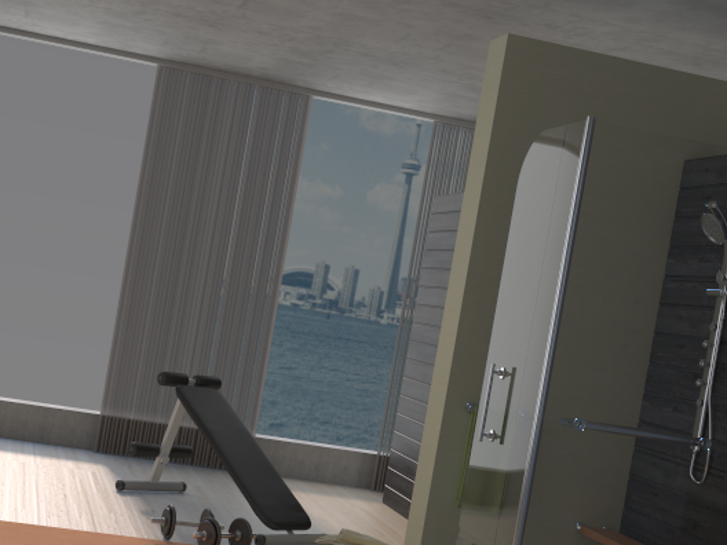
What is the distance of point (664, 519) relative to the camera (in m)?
4.45

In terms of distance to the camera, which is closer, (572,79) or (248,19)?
(572,79)

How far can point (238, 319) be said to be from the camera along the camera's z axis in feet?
28.2

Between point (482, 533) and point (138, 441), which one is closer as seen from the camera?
point (482, 533)

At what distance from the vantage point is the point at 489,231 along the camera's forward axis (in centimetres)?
516

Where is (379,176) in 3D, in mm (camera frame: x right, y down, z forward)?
(475, -3005, 38819)

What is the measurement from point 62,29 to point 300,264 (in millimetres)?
31383

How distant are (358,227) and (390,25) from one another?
106 feet

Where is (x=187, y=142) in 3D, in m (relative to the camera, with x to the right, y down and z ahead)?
(-1.22, -0.91, 8.48)

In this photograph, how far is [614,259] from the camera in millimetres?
4382

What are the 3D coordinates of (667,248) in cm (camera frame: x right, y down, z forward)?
(107, -8, 443)

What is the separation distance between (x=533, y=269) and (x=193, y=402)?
2882 millimetres

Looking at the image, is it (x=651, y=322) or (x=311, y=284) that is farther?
(x=311, y=284)

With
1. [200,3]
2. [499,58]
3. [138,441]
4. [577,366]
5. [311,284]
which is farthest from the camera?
[311,284]

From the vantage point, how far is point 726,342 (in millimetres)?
4506

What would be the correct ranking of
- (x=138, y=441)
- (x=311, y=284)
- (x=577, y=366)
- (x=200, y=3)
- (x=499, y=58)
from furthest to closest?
(x=311, y=284), (x=138, y=441), (x=200, y=3), (x=499, y=58), (x=577, y=366)

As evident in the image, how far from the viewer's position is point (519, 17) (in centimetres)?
589

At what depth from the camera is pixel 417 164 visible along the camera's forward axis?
38537mm

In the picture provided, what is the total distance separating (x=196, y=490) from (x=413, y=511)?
2.64m

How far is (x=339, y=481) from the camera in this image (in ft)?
29.2

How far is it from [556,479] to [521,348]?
503 mm

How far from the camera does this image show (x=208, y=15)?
22.4ft

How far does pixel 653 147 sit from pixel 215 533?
2725mm
